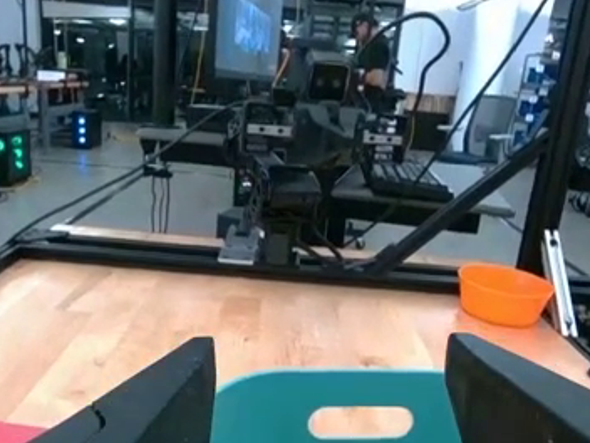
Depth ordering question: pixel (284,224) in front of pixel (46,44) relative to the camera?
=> Yes
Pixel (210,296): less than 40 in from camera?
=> Yes
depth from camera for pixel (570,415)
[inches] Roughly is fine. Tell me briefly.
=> Roughly 3 in from the viewpoint.
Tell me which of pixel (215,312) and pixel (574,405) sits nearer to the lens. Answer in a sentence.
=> Pixel (574,405) is closer.
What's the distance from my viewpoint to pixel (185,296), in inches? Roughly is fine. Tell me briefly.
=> Somewhere near 27 in.
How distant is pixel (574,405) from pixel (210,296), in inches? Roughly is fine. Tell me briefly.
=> Straight line: 26 in.
